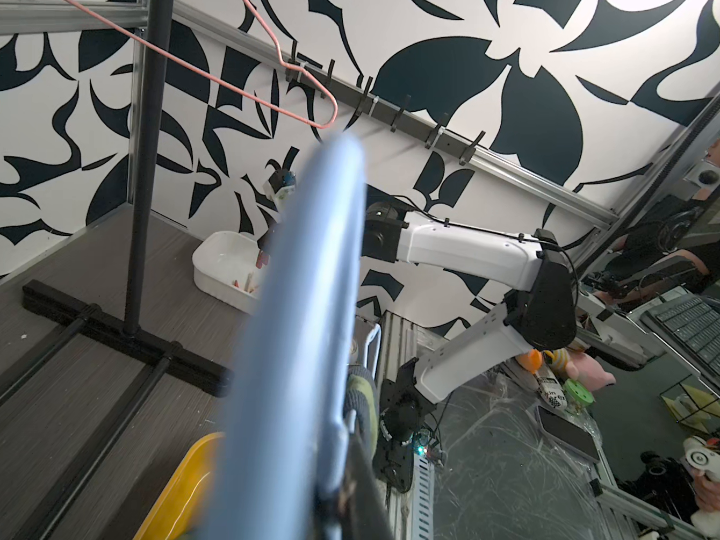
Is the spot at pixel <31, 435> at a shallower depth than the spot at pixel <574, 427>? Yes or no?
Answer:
yes
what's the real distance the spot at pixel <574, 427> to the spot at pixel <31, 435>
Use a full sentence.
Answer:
Taking depth into account, the spot at pixel <574, 427> and the spot at pixel <31, 435> are 1.098 m apart.
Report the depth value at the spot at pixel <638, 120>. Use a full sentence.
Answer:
The spot at pixel <638, 120> lies at roughly 0.685 m from the camera.
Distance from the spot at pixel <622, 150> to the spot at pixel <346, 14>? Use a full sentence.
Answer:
As the crow flies, the spot at pixel <346, 14> to the spot at pixel <622, 150> is 0.560 m.
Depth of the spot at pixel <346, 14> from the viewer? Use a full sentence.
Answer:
In this image, the depth of the spot at pixel <346, 14> is roughly 0.642 m.
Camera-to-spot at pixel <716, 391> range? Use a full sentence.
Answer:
The spot at pixel <716, 391> has a depth from the camera of 0.630 m.
